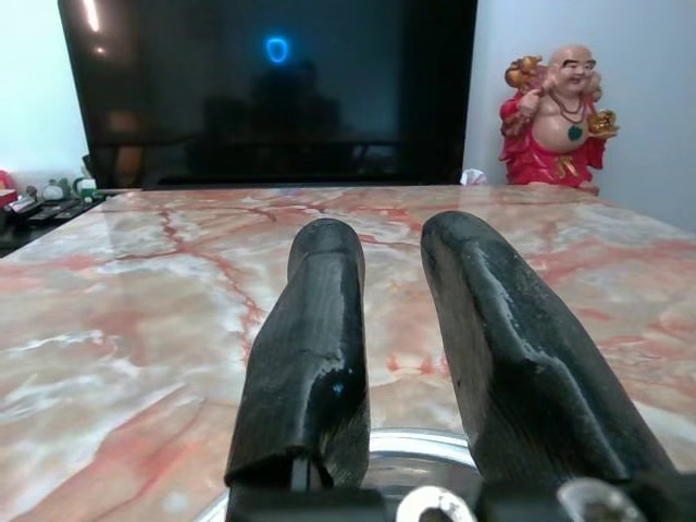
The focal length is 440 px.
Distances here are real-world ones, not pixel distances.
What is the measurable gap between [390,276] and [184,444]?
0.274 metres

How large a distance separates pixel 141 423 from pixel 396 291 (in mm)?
248

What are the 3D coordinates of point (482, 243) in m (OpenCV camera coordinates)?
(0.025, -0.003, 0.082)

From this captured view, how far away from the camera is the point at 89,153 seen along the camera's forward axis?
1.263 metres

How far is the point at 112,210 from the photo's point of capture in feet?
2.406

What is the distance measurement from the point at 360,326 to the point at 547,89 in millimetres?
1407

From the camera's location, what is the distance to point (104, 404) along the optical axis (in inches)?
10.94

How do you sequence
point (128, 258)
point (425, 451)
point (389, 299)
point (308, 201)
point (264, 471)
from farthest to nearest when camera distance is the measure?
point (308, 201)
point (128, 258)
point (389, 299)
point (425, 451)
point (264, 471)

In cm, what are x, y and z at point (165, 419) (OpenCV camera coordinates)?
(-10.8, 9.6, 26.4)

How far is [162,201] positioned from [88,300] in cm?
40.9

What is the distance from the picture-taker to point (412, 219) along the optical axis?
679mm

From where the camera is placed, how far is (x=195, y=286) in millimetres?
444

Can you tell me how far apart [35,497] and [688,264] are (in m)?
0.625

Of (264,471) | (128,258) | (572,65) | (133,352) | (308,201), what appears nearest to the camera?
(264,471)

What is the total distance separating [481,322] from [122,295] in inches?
17.00

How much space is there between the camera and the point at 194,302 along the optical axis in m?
0.410

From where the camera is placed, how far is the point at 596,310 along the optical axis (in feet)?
1.303

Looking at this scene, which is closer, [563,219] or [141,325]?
[141,325]

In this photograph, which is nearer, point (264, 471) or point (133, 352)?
point (264, 471)

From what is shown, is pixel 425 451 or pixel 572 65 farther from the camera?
pixel 572 65

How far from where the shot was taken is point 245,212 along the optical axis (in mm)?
715

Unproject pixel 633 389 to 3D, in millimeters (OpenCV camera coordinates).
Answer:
(192, 88, 292)

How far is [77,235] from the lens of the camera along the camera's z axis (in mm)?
607
